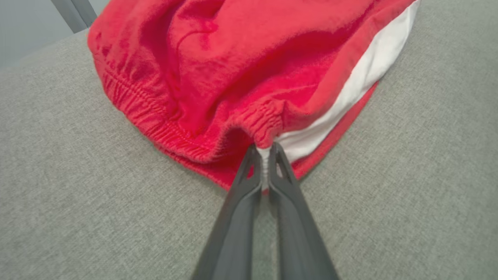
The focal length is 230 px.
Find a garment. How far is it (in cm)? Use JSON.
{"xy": [246, 64], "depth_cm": 13.5}
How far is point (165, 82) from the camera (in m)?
0.139
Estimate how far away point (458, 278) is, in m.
0.114
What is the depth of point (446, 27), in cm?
24.3
